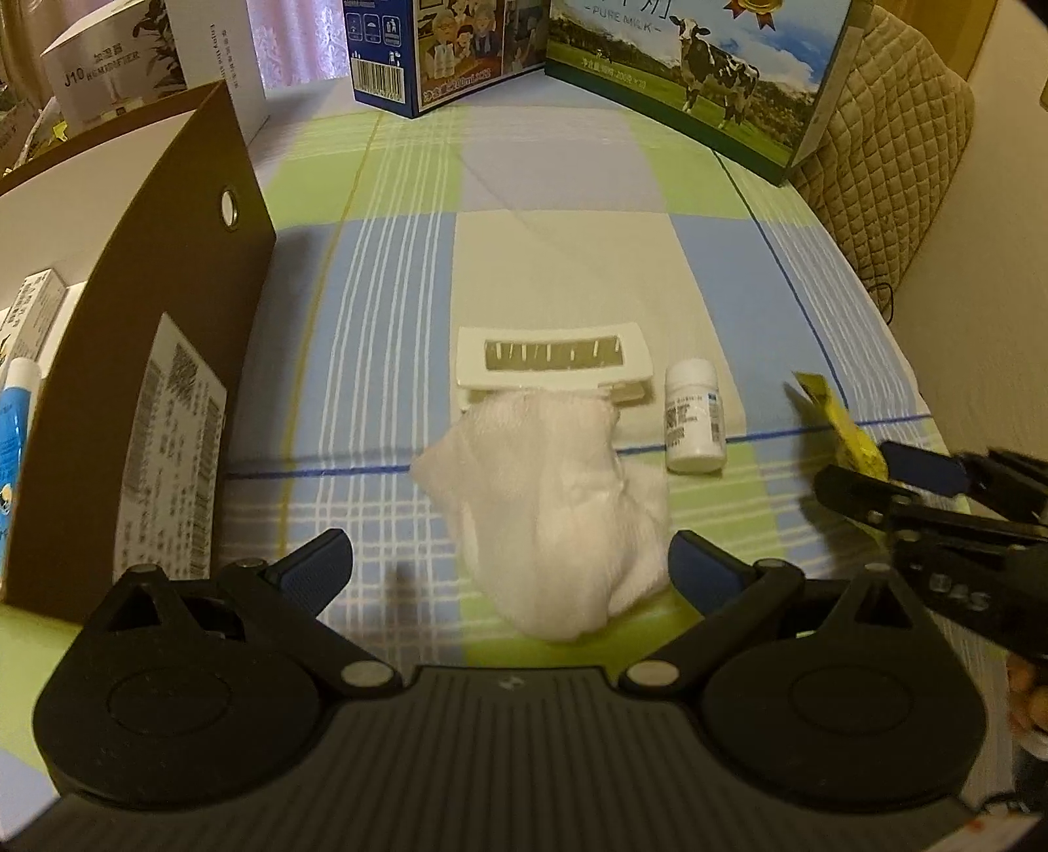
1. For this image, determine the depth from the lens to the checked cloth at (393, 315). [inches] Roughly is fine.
It's roughly 10 inches from the lens.
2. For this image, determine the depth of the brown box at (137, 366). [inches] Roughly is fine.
It's roughly 5 inches from the lens.
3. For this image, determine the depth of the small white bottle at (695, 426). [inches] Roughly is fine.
It's roughly 8 inches from the lens.
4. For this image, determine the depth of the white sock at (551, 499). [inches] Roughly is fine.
It's roughly 6 inches from the lens.
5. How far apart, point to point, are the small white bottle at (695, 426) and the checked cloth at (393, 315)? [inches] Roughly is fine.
About 6 inches.
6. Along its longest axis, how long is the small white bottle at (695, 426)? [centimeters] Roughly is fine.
around 5 centimeters
